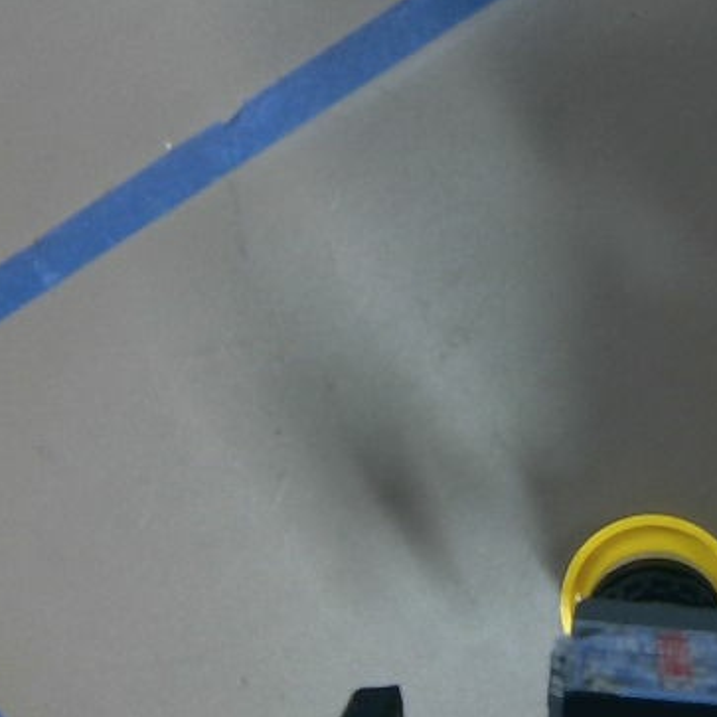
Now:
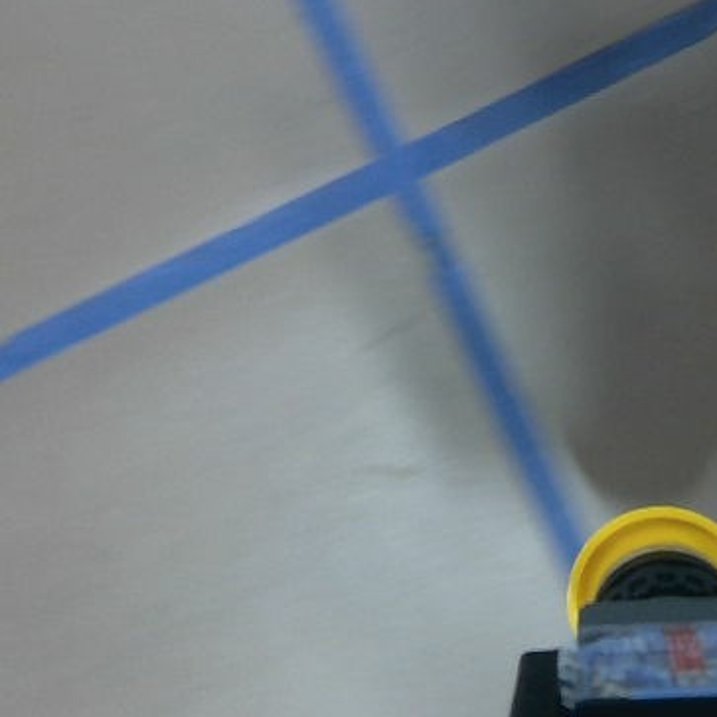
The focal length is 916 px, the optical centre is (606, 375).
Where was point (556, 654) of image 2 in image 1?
moved
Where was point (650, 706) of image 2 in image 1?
moved
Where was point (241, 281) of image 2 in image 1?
[535, 0]
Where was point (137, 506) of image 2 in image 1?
[423, 324]
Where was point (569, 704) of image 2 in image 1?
moved
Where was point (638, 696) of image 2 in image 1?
moved
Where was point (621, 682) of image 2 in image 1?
moved
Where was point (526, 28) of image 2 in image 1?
out of view
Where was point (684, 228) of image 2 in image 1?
out of view
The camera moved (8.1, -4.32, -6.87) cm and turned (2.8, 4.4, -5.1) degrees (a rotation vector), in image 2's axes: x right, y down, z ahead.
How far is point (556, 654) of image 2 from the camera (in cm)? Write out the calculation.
In image 1: it moved, so can't triangulate
Depth by eye ≈ 15.1 cm
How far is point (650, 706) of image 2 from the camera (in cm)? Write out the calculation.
In image 1: it moved, so can't triangulate
Depth by eye ≈ 12.8 cm
